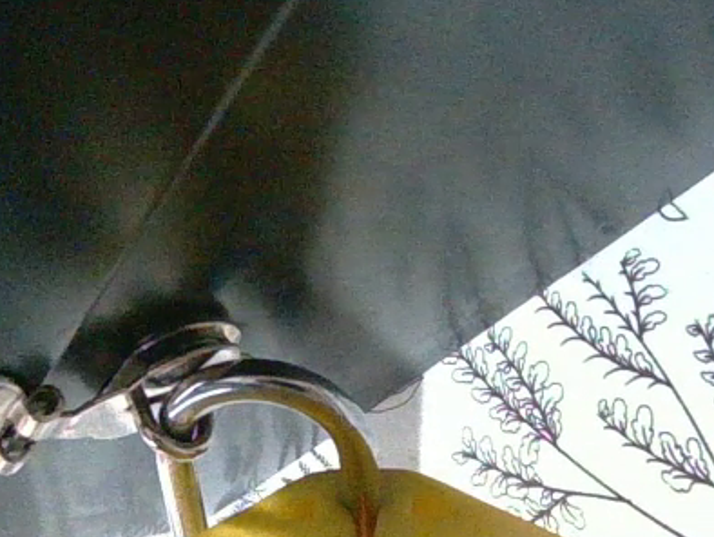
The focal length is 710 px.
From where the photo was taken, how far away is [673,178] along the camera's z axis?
0.09 metres

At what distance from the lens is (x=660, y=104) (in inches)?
2.76

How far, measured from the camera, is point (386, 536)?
7.4 centimetres

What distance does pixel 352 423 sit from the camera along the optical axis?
8.5cm

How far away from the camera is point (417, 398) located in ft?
0.42

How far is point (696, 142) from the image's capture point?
0.261 feet

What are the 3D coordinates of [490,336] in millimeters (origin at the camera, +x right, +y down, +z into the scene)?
(21, 11, 115)

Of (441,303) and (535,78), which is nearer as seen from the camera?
(535,78)

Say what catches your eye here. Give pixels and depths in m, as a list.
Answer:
- padlock (287, 396): 0.081 m
- box (314, 78): 0.052 m

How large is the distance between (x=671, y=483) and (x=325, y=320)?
0.164 feet

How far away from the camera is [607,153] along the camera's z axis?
76 millimetres

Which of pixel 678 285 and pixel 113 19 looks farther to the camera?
pixel 678 285

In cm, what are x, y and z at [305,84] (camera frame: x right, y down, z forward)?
(-0.4, -1.4, 5.2)

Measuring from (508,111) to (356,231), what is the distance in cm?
2.0

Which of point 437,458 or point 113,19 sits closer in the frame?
point 113,19

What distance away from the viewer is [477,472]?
11.7 cm

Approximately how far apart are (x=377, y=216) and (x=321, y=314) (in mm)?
21
